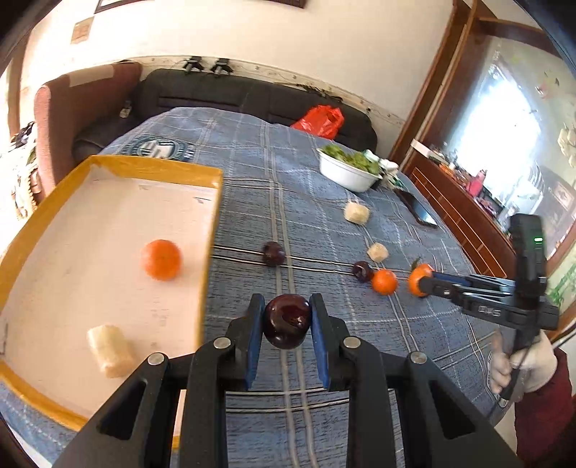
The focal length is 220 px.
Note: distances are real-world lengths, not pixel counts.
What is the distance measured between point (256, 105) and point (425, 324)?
4.950ft

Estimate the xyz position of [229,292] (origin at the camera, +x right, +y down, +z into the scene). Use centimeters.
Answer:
(-5.6, 4.8, 20.6)

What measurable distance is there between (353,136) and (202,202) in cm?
149.1

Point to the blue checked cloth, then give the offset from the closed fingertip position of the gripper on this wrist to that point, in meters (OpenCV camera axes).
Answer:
[298,373], offset (0.010, 0.078, 0.036)

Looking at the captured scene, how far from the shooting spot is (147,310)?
15.9cm

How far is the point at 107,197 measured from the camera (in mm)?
227

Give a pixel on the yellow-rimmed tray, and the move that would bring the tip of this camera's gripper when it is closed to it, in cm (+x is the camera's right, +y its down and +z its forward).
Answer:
(212,223), offset (-7.3, -5.3, 7.9)

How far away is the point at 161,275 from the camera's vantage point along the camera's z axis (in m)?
0.173

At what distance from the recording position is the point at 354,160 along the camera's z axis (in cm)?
45.7

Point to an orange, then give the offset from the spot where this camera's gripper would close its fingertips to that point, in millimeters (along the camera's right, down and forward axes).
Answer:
(161, 259), offset (-109, -20, 40)

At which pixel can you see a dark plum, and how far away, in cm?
[287, 321], 10.3 cm

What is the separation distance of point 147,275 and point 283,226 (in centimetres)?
18.8

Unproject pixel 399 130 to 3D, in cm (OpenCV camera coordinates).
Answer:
(102.5, -101.7, 164.1)

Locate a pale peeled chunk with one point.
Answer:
[109,351]

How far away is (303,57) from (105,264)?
180.9 cm

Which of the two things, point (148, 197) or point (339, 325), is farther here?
point (148, 197)

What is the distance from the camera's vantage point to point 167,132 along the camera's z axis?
41.3cm

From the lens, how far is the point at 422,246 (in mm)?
367

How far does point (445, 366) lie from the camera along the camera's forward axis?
0.200 meters

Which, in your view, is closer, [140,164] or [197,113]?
[140,164]

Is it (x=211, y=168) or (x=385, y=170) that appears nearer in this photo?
(x=211, y=168)

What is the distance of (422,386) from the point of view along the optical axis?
0.050m
